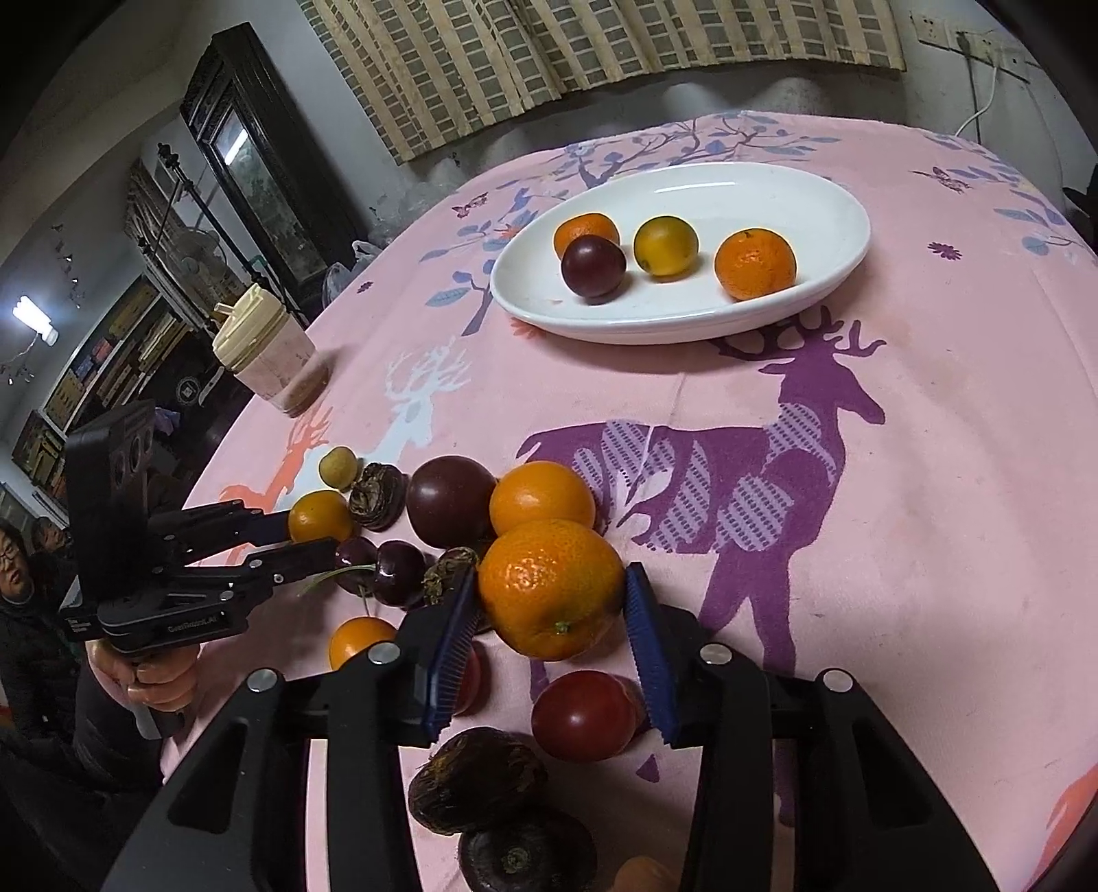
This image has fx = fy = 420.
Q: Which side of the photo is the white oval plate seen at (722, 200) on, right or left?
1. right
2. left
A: 1
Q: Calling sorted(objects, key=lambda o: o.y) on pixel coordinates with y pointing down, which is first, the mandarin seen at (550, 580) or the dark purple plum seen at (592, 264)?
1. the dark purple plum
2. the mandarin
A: 1
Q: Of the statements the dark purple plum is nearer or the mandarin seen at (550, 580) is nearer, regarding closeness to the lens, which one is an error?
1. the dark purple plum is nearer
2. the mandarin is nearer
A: 1
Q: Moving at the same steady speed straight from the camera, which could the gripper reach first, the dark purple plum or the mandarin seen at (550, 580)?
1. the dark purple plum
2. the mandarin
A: 2
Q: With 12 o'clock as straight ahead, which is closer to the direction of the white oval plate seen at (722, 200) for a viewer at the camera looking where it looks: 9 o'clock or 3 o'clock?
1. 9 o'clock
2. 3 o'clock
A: 2
